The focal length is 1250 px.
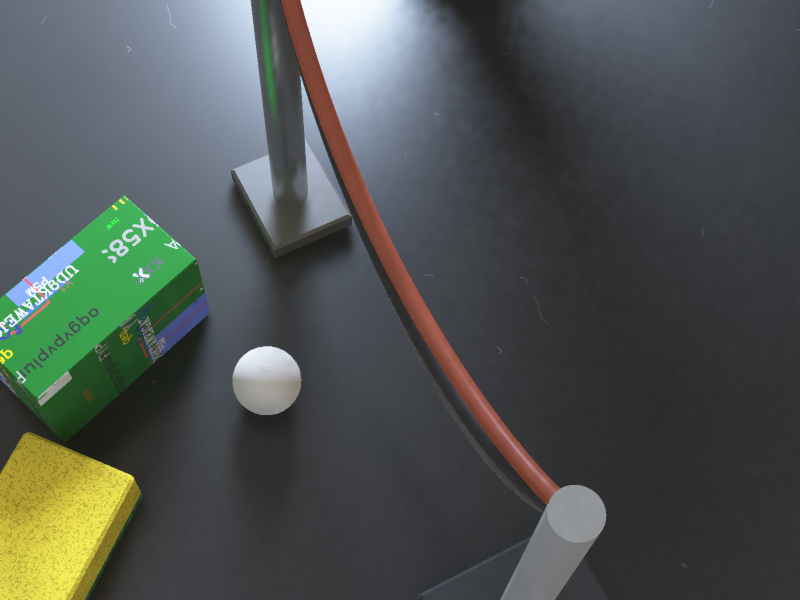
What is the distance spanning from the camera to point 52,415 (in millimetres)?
739

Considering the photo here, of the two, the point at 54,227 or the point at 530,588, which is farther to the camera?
the point at 54,227

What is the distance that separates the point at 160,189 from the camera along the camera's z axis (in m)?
0.860

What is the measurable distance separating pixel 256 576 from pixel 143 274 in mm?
193

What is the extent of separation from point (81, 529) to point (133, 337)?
117 millimetres

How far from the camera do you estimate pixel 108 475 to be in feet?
2.410

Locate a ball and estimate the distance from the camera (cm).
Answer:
(266, 380), 75.8 cm

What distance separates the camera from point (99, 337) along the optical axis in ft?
2.387

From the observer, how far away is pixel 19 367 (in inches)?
28.26

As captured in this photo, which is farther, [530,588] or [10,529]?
[10,529]

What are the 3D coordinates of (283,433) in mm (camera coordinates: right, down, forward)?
(-74, 84, 787)

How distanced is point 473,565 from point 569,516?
0.222 meters

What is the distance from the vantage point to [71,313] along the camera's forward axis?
73.4cm

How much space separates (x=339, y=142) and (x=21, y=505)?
0.284 meters

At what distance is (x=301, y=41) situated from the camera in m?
0.638

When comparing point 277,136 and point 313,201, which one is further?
point 313,201

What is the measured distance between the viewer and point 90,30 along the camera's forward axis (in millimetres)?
916

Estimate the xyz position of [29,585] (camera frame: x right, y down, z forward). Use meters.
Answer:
(-0.210, 0.162, 0.705)
